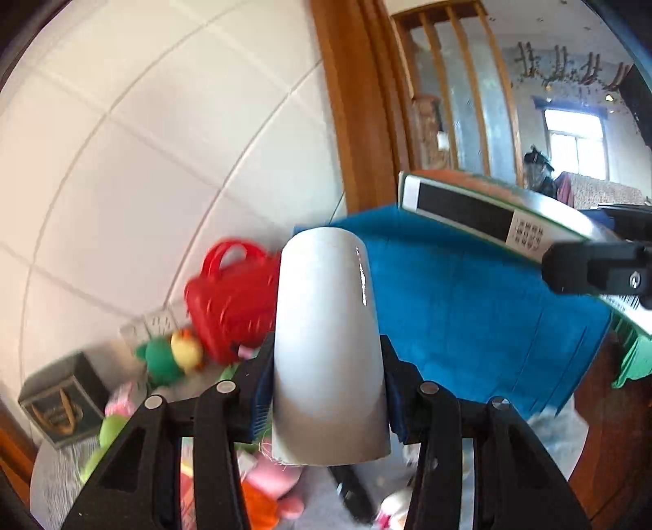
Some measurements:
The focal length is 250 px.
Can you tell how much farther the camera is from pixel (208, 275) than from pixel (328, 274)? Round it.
0.42 m
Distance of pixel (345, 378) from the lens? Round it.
0.09 m
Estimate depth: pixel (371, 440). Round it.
0.07 m
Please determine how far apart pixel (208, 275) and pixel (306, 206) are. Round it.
0.44 m
